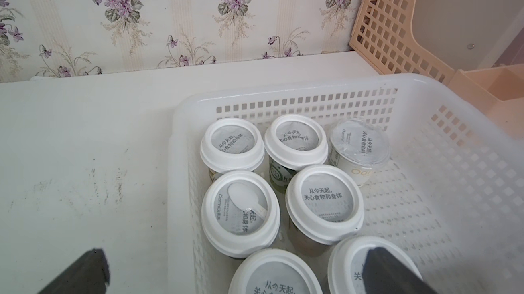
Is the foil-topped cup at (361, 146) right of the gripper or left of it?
Right.
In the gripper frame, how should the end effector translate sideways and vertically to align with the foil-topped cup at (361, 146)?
Right 0.149 metres, then down 0.096 metres.
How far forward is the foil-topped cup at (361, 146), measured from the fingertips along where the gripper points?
0.207 metres.
